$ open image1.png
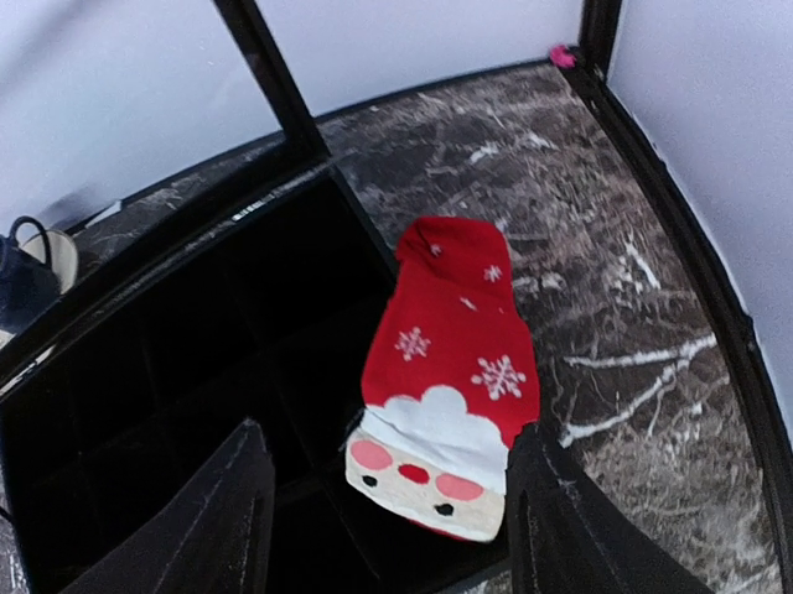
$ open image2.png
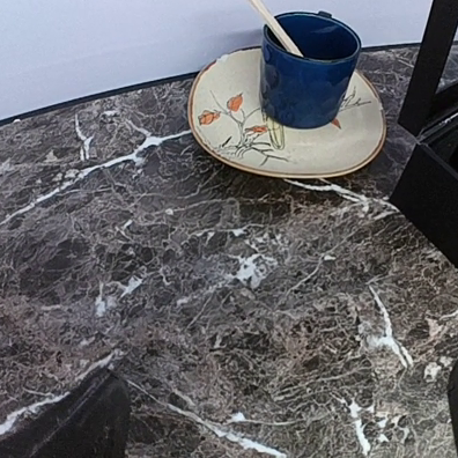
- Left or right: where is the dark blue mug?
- right
